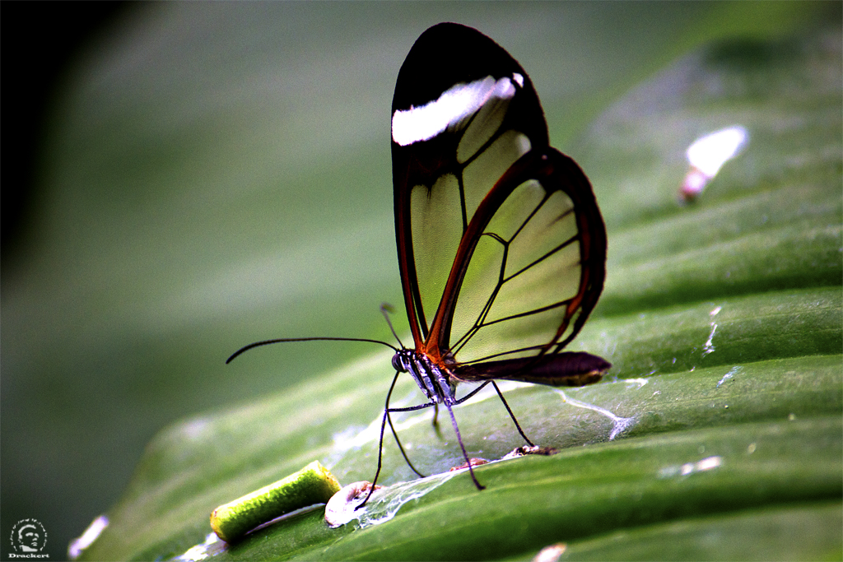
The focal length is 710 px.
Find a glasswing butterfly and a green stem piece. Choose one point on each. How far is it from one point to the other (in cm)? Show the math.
Glasswing butterfly: pixel (485, 232), depth ≈ 5.6 cm
Green stem piece: pixel (273, 501), depth ≈ 5.1 cm
Gap in the image plane ≈ 2.5 cm
Depth gap = 5.6 − 5.1 = 0.5 cm
Total distance = √(gap in the image plane² + depth gap²) = √(2.5² + 0.5²) = 2.5 cm
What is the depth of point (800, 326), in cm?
5.1
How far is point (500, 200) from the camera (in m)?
0.06
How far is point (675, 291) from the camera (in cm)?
6.2
